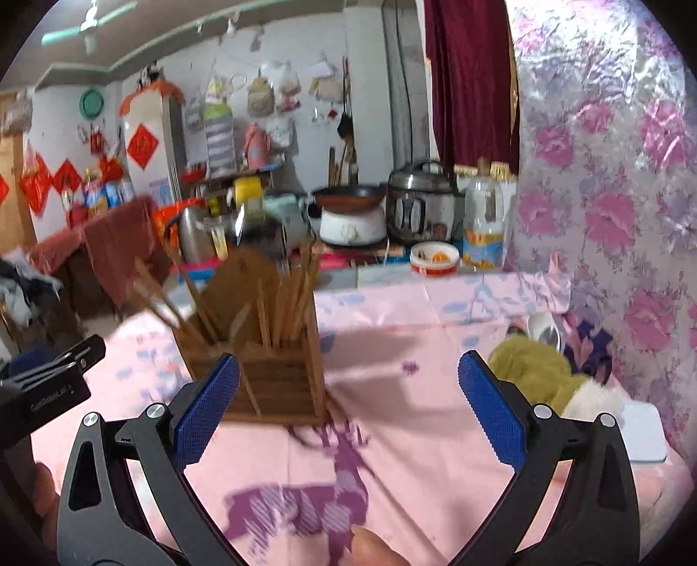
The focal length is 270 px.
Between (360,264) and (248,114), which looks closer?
(360,264)

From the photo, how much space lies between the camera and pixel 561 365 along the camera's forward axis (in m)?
0.226

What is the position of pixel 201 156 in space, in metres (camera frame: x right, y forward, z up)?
(-1.375, 2.044, 1.146)

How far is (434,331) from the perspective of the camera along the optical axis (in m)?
0.420

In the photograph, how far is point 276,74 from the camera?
176.6cm

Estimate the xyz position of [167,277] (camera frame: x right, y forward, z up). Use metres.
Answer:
(-1.551, 1.920, 0.014)

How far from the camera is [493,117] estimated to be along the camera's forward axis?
0.468 metres

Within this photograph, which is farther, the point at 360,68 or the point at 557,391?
the point at 360,68

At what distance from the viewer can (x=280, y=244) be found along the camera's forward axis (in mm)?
308

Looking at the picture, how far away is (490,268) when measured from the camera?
59.5cm

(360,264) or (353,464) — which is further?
(360,264)

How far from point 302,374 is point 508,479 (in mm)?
235

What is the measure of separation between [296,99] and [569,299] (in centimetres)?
235.2

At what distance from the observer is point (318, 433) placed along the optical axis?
26.1cm

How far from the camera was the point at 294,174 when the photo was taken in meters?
2.225

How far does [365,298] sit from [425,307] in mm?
124

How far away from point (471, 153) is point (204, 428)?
0.947 m

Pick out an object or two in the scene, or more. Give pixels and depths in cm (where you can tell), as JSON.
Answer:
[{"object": "yellow-green plush toy", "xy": [534, 370], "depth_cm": 23.8}, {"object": "flowered wall covering", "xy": [610, 196]}, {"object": "rice cooker", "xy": [421, 204], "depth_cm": 78.5}, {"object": "wooden holder", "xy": [270, 370], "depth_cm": 24.2}, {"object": "pan", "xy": [349, 196]}]
